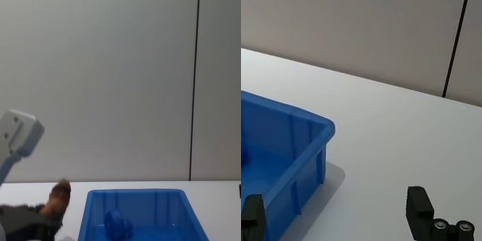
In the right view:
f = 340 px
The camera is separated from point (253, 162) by 38.8 centimetres.
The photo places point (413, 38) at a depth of 50.4 centimetres.
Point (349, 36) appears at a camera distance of 54.2 centimetres.
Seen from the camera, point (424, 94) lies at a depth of 53.3 centimetres.
